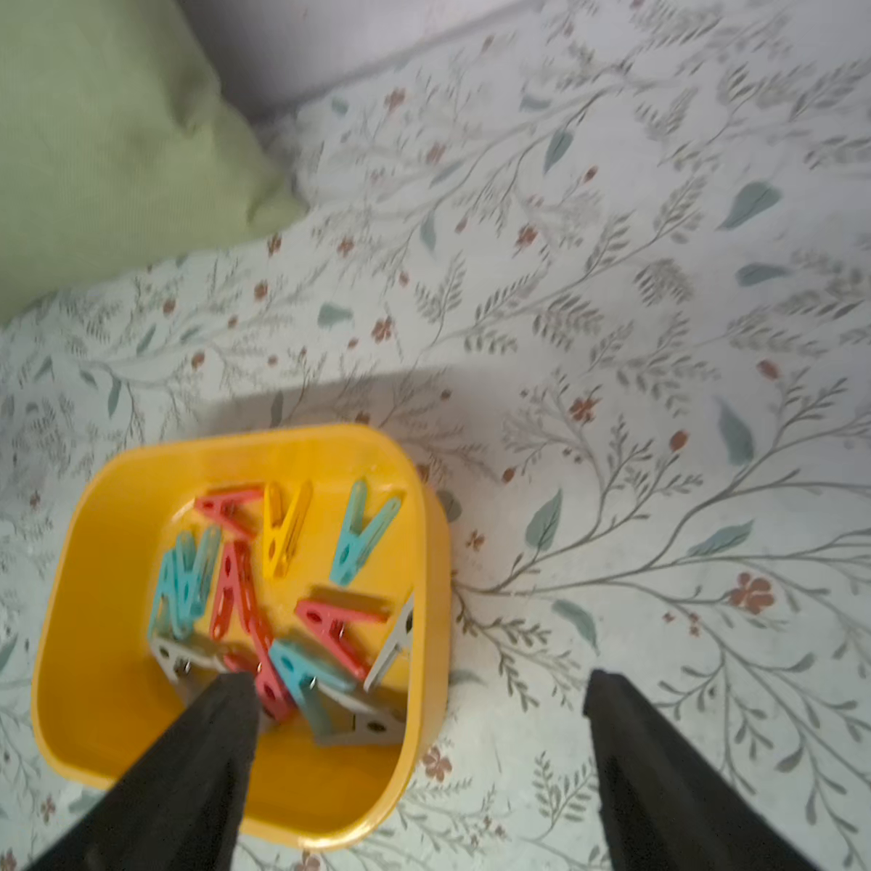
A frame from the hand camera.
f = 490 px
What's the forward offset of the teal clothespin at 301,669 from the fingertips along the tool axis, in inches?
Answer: Estimated 4.9in.
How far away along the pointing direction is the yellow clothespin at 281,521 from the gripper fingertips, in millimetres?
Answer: Approx. 198mm.
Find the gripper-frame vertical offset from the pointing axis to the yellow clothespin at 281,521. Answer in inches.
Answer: It's 4.2in down in the gripper's frame.
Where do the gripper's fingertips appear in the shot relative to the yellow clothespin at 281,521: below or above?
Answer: The gripper's fingertips appear below the yellow clothespin at 281,521 in the shot.
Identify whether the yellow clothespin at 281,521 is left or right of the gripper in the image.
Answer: Left, no doubt.
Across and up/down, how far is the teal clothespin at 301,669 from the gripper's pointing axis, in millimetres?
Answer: Move the gripper 68mm to the left and 149mm down.
